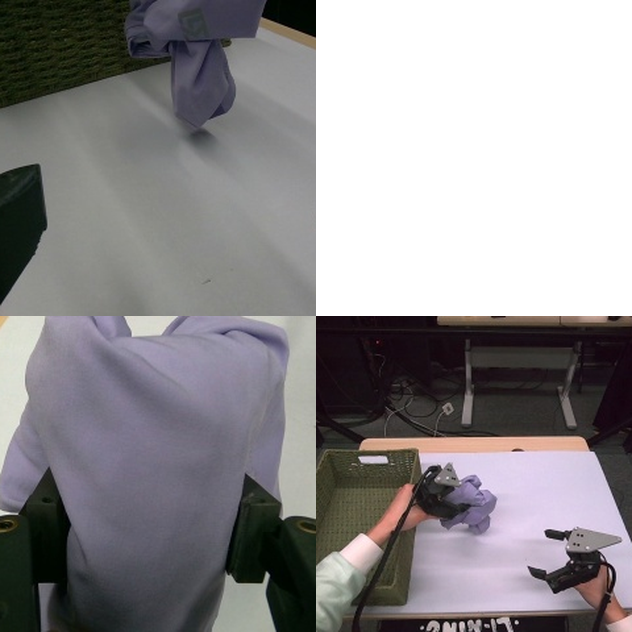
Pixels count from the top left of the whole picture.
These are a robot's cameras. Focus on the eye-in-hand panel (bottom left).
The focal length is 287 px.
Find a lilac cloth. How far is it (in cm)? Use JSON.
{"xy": [150, 448], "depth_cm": 6.9}
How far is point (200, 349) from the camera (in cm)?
7.6
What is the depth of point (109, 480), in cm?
7.2
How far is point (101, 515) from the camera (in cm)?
7.3
